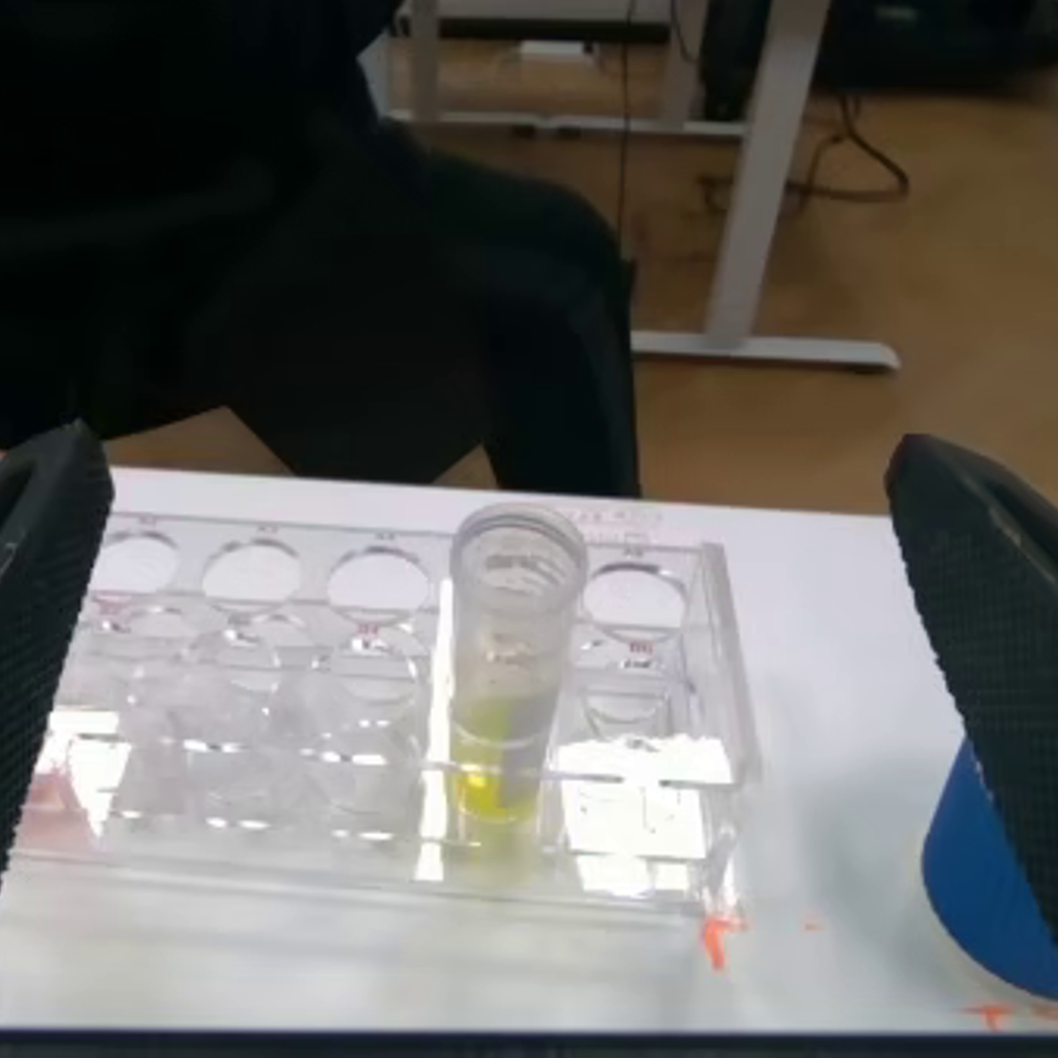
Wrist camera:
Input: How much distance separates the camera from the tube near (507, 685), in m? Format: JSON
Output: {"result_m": 0.239}
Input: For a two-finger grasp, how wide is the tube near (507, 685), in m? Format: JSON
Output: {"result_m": 0.027}
